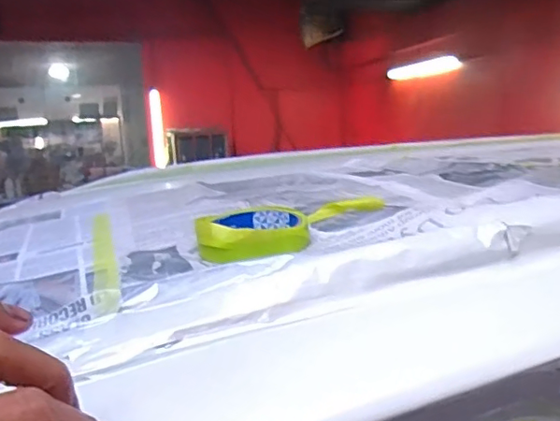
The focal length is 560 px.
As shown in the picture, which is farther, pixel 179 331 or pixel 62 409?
pixel 179 331

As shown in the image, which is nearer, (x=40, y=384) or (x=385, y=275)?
(x=40, y=384)

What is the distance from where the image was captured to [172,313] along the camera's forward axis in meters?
0.32

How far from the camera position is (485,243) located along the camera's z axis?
36.8cm

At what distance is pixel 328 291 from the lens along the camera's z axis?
331 millimetres

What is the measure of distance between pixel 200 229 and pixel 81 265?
11.1 cm

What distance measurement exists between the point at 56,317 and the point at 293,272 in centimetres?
15.4

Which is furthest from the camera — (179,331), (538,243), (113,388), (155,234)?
(155,234)

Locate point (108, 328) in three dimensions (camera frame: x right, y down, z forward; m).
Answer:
(-0.094, 0.065, 0.308)

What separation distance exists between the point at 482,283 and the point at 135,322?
0.21 m

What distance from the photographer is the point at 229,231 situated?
16.34 inches

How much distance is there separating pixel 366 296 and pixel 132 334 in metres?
0.14

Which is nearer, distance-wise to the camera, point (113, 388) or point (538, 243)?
point (113, 388)

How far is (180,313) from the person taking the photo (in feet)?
1.04

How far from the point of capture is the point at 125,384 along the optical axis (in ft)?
0.89

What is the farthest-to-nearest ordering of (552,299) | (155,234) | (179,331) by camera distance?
(155,234) > (552,299) > (179,331)

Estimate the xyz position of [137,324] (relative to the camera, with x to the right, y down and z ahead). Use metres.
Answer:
(-0.079, 0.063, 0.310)

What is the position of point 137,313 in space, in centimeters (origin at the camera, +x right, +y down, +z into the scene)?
(-8.1, 5.9, 32.0)

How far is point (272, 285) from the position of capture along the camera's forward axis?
0.33m

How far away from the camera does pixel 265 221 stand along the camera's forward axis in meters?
0.49

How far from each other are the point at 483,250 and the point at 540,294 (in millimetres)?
44

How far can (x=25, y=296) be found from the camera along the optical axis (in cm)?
39.6

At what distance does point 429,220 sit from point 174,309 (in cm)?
20.4
